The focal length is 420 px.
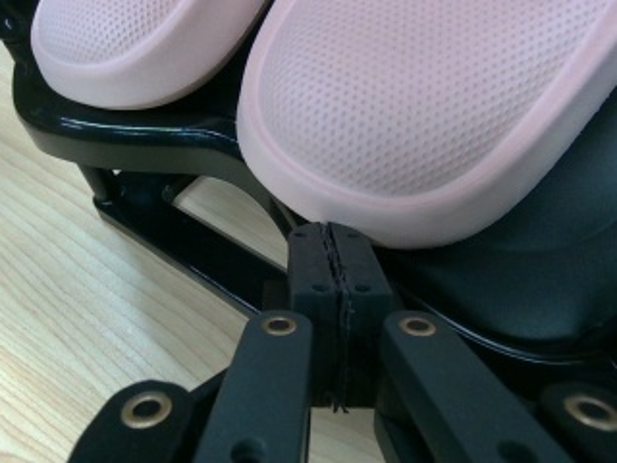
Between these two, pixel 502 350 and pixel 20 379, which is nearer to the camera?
pixel 502 350

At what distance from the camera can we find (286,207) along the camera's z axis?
12.8 cm

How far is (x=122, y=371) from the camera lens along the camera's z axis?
0.21 m

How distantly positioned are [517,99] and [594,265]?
48mm

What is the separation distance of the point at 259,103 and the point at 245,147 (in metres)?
0.01

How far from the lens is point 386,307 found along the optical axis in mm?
80

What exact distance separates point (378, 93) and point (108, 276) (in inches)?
7.81

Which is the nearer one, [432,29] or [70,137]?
[432,29]

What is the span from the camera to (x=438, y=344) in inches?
2.65

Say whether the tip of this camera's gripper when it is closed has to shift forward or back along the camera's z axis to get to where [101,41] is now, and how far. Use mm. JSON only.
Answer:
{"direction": "forward", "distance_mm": 22}

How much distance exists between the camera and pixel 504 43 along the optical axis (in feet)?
0.34

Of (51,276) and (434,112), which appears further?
(51,276)

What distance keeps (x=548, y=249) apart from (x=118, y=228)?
23.6cm

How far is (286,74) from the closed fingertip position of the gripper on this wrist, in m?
0.06

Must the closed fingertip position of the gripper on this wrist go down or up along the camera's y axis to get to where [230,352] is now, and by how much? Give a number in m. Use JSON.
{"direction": "down", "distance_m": 0.055}

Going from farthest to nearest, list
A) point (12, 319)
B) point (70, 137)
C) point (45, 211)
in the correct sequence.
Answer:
point (45, 211), point (12, 319), point (70, 137)

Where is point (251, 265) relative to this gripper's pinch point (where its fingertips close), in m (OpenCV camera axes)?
(-0.035, 0.012, 0.119)

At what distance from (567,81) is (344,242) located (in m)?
0.07

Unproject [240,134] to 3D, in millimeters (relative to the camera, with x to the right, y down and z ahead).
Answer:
(-23, -32, 136)

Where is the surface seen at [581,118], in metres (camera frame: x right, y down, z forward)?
(0.066, -0.028, 0.105)

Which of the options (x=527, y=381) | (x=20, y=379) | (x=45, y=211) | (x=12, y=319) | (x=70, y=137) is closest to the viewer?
(x=527, y=381)

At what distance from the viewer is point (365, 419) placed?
0.19 meters

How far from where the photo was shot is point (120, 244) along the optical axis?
0.26 m

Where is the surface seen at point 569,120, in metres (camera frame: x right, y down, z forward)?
(0.063, -0.027, 0.104)

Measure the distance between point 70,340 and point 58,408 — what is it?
3.5 cm

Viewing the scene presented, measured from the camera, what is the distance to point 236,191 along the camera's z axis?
28.0cm

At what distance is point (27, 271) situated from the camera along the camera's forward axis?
0.803 feet
